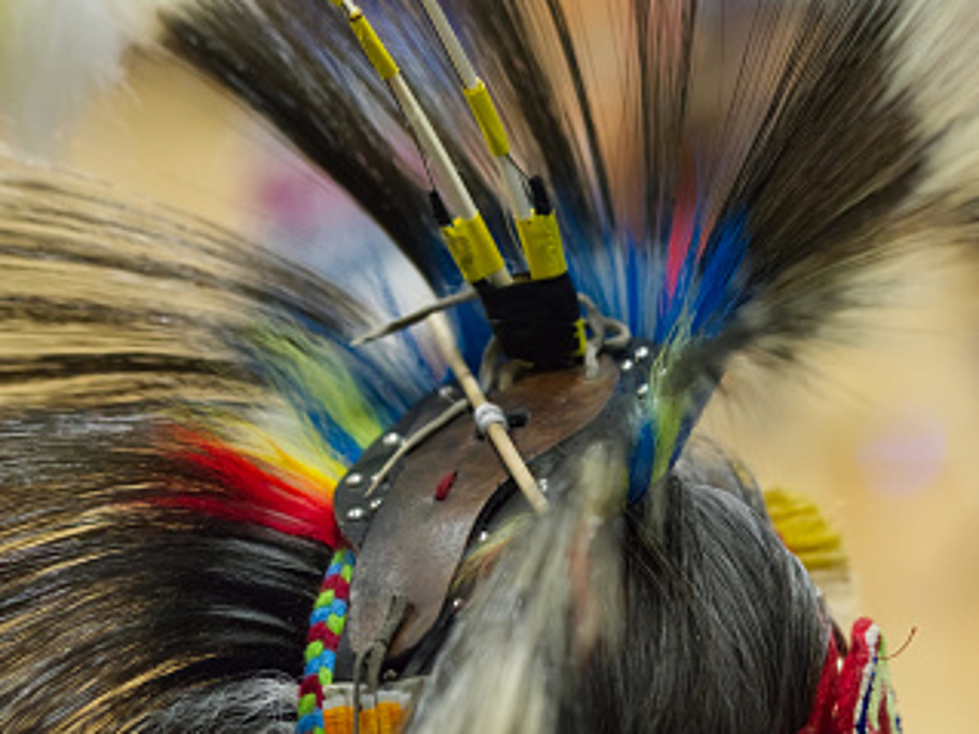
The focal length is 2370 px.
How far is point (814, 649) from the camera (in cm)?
92.2
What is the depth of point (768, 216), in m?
0.886
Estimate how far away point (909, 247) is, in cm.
89.3
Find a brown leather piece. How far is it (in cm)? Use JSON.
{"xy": [446, 526], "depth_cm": 86.5}
